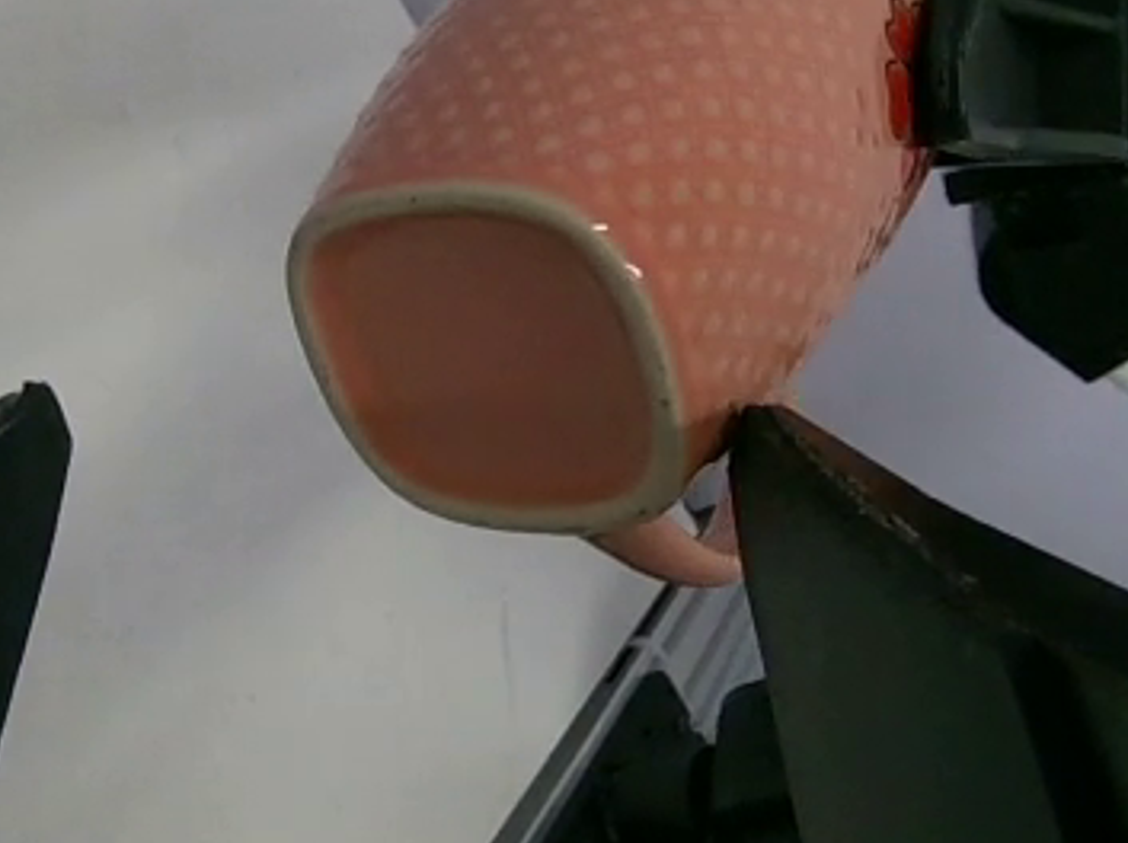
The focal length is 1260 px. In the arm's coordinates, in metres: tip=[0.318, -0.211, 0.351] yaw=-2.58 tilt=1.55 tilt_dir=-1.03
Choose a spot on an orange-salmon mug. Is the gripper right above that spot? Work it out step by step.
Orange-salmon mug: at (627, 170)
Going straight down, the gripper lands at: (393, 424)
Error right in the image ≈ -0.006 m, ignoring height (the point only appears right of the landing spot because of the viewpoint)
Error up in the image ≈ 0.011 m
Image right, in the arm's axes = (cos(yaw), sin(yaw)) = (cos(-2.58), sin(-2.58)) = (-0.846, -0.533)
Image up, in the arm's axes = (-sin(yaw), cos(yaw)) = (0.533, -0.846)
Move = error right × image right + error up × image up = -0.006 × (-0.846, -0.533) + 0.011 × (0.533, -0.846) = (0.011, -0.006) m
Target = tip + move = (0.318, -0.211) + (0.011, -0.006) = (0.329, -0.217) m
Length of the move = √(0.011² + (-0.006)²) = 0.013 m
Lined up (within 0.02 m)? 0.013 < 0.02, so yes
